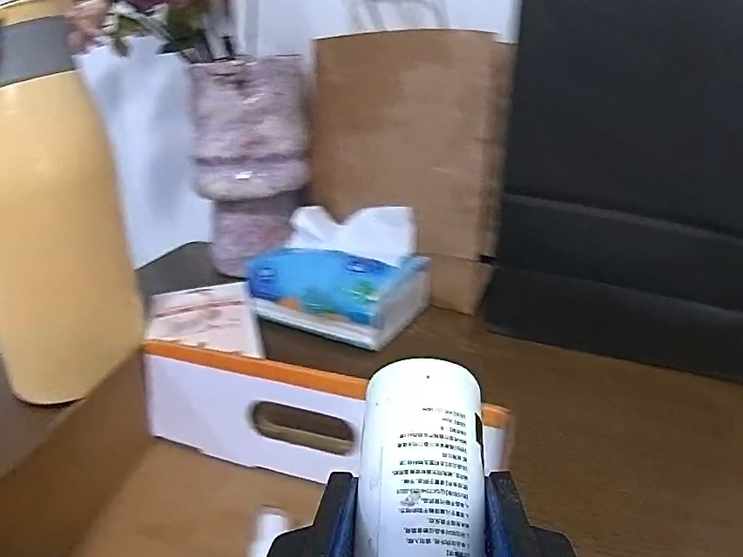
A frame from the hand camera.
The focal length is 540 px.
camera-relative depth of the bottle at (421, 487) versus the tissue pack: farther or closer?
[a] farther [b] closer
[b]
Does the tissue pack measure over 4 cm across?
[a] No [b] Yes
[b]
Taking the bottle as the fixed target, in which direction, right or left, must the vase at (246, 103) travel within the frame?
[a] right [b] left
[a]
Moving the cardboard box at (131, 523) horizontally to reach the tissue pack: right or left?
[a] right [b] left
[a]
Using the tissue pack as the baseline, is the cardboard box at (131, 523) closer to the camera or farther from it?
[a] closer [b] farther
[a]
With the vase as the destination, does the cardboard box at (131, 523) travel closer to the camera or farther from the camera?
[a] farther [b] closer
[a]
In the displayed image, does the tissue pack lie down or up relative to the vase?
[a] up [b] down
[b]
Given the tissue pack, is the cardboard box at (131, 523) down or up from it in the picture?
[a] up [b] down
[b]
